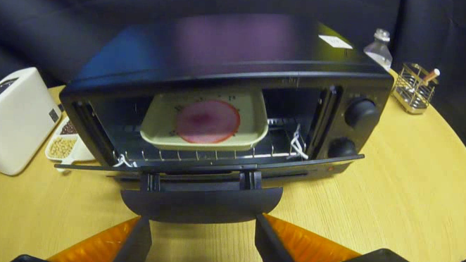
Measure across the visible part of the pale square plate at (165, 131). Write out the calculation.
Physical span ≈ 15.2 cm
Edges: (143, 119), (266, 119)
Span in pixels = 266 − 143 = 123 px
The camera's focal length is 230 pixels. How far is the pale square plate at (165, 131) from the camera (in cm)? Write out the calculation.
Depth = focal length × physical span ÷ span in pixels = 230 × 15.2 ÷ 123 = 28.4 cm
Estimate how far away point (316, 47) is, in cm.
19.1
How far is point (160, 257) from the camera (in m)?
0.218
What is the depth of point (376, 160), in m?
0.286
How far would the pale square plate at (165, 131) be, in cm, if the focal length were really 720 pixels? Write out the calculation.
Depth = focal length × physical span ÷ span in pixels = 720 × 15.2 ÷ 123 = 89.0 cm
